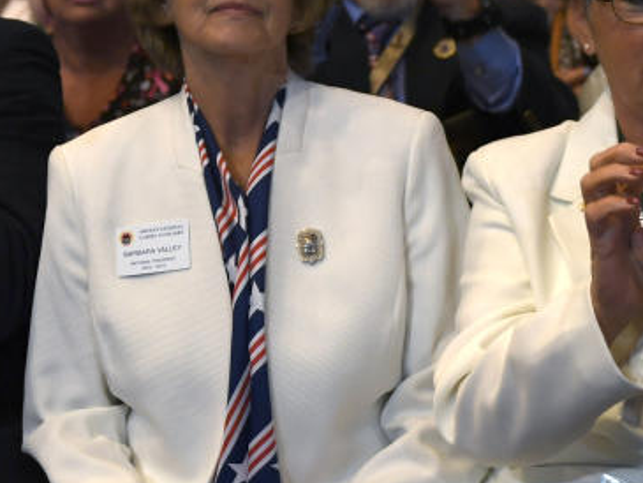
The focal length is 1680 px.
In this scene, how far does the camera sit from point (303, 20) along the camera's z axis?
2.79m

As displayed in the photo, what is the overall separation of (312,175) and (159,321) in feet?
1.10

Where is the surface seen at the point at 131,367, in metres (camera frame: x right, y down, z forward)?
(-0.29, 0.19, 2.57)

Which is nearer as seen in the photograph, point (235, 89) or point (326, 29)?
point (235, 89)

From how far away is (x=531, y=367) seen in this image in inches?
85.8

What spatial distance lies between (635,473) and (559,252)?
0.32 meters

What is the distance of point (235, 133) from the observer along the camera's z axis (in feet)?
8.96

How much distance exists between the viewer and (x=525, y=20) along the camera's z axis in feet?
13.2

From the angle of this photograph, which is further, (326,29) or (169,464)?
(326,29)

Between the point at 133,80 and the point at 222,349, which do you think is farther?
the point at 133,80

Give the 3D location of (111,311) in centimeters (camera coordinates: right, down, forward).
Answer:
(-32, 11, 259)

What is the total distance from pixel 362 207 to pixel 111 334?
43 centimetres

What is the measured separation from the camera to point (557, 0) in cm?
476

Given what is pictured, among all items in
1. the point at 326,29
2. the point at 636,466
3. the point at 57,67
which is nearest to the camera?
the point at 636,466

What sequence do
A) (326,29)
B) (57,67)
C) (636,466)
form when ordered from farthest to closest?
(326,29), (57,67), (636,466)

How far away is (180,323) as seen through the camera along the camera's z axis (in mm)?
2555

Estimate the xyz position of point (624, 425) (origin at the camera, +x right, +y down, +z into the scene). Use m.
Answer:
(0.41, 0.25, 2.36)

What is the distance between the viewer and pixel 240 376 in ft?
8.28

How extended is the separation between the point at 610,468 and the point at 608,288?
36 centimetres

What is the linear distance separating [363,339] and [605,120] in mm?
475

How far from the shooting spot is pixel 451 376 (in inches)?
92.6

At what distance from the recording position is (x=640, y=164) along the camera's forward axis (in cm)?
207

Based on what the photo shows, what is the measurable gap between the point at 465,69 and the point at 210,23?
79 centimetres
